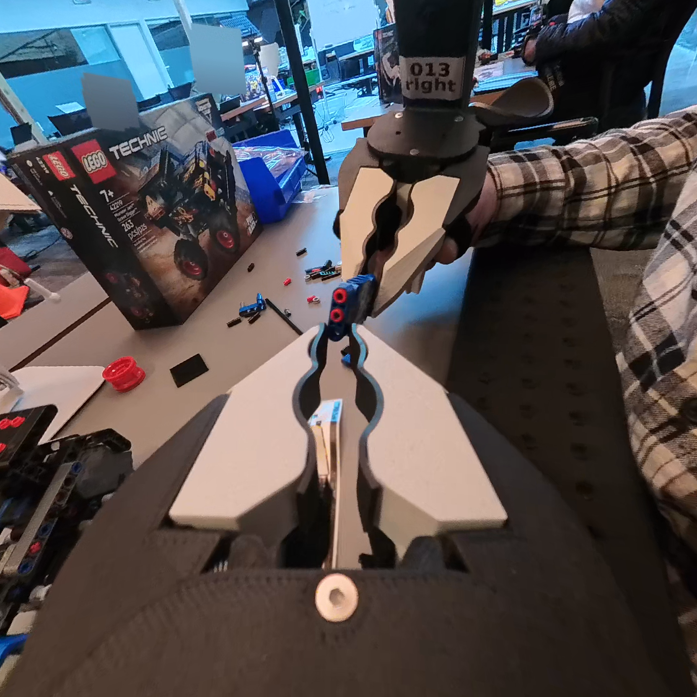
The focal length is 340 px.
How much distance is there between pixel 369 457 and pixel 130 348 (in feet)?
1.32

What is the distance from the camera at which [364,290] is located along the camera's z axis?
16.6cm

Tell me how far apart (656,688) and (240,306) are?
407 millimetres

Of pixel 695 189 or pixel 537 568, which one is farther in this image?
pixel 695 189

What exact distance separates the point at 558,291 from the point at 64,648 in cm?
31.5

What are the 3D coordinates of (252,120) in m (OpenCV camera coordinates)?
(-0.728, -1.714, 2.614)

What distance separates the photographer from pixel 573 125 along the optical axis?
43.5 centimetres

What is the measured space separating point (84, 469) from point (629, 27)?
2.00 meters

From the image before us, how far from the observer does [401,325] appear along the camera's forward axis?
31.0cm

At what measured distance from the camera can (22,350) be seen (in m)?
0.44

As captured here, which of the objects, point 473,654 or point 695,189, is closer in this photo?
point 473,654

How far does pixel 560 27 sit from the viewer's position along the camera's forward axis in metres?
1.39

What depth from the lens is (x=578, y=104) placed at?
1.54 metres

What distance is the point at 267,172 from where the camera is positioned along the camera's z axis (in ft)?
1.76

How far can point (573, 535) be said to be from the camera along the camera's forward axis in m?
0.06

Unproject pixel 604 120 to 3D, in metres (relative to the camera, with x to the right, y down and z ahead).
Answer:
(1.081, -0.960, 1.509)

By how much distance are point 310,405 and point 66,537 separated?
17.9 centimetres

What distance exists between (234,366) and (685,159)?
40.8 centimetres

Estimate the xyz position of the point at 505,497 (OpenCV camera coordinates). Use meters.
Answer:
(0.031, 0.030, 0.067)

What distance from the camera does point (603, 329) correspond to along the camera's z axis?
0.23m

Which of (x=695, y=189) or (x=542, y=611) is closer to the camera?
(x=542, y=611)
